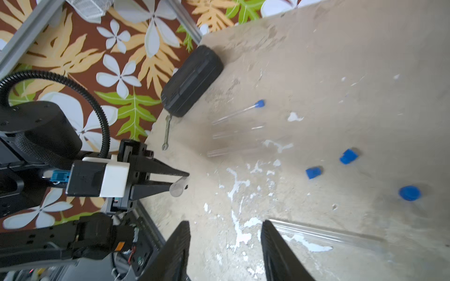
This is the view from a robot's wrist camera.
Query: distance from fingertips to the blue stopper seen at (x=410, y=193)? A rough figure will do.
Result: approx. 249 mm
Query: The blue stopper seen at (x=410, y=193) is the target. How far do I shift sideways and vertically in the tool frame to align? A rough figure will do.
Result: right: 228 mm / down: 54 mm
